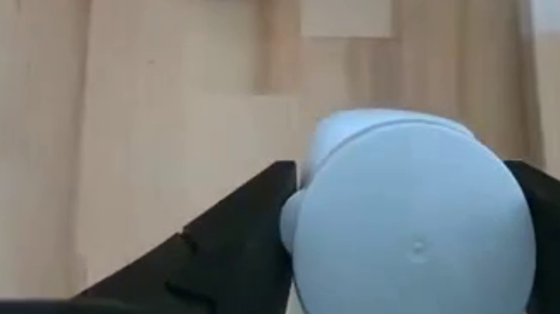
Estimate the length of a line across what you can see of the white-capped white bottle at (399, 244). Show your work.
Real size: about 4.0 cm
Endpoints: (285, 244), (536, 244)
Size in the image = 536 - 285 = 251 px
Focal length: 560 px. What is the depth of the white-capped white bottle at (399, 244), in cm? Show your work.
Distance from the camera = focal length * real size / size in the image = 560 * 4.0 / 251 = 8.9 cm
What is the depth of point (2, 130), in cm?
23.3
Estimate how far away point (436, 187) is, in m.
0.09
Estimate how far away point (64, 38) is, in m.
0.24
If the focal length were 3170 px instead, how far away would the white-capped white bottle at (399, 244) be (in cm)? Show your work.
Distance from the camera = focal length * real size / size in the image = 3170 * 4.0 / 251 = 50.5 cm
